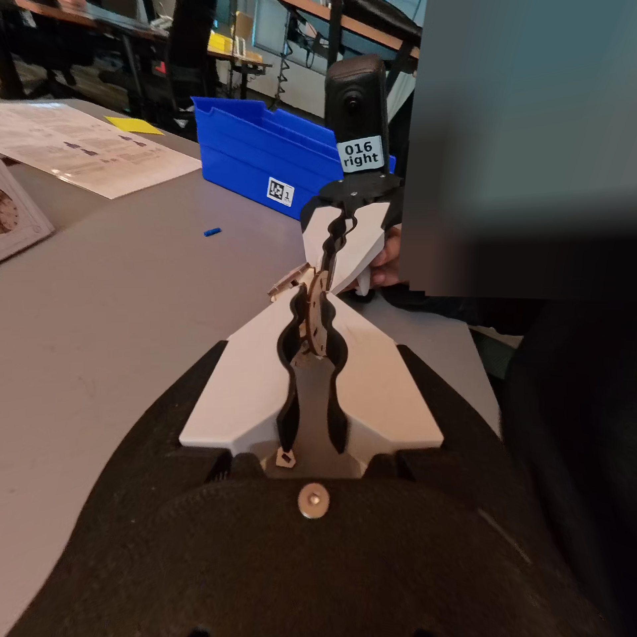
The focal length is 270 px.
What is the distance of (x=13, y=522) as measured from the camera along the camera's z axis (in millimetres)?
119

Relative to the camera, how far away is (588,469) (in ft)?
0.58

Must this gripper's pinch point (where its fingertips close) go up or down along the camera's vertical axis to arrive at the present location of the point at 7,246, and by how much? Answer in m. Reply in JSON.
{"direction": "up", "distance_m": 0.043}

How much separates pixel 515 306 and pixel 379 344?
0.32 m

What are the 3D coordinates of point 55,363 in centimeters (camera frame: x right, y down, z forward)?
(-16.8, 2.9, 17.0)

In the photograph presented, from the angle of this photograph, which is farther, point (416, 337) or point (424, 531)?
point (416, 337)

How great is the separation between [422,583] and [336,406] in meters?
0.04

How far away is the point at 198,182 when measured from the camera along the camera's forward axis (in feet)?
1.36

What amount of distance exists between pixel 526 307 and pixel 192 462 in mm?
388

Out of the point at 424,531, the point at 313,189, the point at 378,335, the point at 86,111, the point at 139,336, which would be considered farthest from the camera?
the point at 86,111

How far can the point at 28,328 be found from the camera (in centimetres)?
18.1

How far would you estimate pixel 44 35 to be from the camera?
158.6 centimetres

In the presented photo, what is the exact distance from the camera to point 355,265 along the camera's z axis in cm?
17.2

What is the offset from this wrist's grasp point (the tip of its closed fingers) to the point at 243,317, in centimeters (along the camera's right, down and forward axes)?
(-6.9, 1.4, 9.3)

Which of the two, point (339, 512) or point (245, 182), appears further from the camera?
point (245, 182)

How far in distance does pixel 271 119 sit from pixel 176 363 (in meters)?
0.53

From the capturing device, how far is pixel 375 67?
0.19 m

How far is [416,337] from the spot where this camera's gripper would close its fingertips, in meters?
0.19

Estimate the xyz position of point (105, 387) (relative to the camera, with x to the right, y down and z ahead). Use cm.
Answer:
(-13.5, 4.3, 16.9)

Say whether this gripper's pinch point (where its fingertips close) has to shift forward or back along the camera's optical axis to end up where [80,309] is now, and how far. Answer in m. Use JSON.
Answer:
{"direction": "forward", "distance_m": 0.050}

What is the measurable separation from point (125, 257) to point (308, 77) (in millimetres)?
6242

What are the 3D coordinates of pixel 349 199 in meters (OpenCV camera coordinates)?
(0.027, -0.102, 0.229)

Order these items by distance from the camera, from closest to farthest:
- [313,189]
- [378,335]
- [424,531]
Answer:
[424,531], [378,335], [313,189]

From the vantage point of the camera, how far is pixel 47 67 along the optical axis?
70.24 inches

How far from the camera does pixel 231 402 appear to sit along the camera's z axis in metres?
0.07

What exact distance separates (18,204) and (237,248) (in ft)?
0.59

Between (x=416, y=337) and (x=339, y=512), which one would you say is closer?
(x=339, y=512)
